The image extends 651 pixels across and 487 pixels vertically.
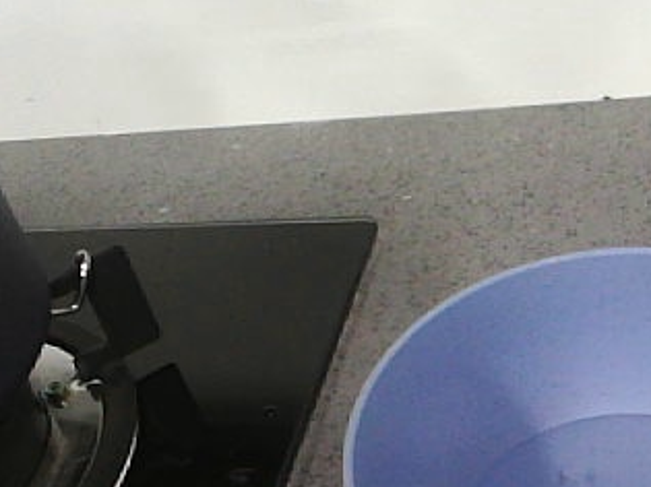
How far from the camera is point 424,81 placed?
0.555m

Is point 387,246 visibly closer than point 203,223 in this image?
Yes

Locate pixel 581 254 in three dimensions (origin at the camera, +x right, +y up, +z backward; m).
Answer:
(0.081, -0.003, -0.315)

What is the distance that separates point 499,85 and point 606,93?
57 millimetres

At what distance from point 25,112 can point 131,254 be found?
0.583ft

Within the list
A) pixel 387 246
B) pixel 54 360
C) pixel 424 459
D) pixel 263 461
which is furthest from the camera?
pixel 387 246

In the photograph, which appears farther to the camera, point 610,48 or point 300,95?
point 300,95

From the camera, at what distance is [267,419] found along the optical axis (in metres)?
0.389

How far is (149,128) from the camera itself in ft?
2.040

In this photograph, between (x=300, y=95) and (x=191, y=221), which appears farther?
(x=300, y=95)

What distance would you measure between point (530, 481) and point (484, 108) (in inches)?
10.85

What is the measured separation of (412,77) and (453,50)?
2.9 cm

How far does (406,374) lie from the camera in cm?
30.6

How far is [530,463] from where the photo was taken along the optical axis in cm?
32.7

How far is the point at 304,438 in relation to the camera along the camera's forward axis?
0.384 metres

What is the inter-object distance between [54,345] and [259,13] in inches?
8.51

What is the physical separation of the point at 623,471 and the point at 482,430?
0.047 meters

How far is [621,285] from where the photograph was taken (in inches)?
12.38

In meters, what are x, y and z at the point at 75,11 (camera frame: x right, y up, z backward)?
(-0.137, 0.128, -0.583)

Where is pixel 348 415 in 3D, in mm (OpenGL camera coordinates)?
(9, -67, -390)

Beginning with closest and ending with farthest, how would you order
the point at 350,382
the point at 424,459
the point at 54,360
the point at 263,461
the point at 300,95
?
the point at 424,459 < the point at 263,461 < the point at 350,382 < the point at 54,360 < the point at 300,95

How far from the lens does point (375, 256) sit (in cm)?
46.7

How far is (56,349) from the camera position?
441 mm
